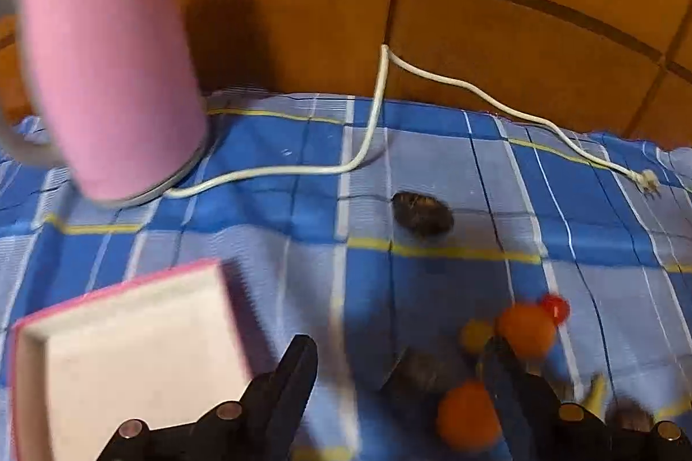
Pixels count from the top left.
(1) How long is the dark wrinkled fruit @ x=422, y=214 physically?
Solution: 0.047 m.
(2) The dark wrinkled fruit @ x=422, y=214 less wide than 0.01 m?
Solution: No.
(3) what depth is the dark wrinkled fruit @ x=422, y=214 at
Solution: 0.259 m.
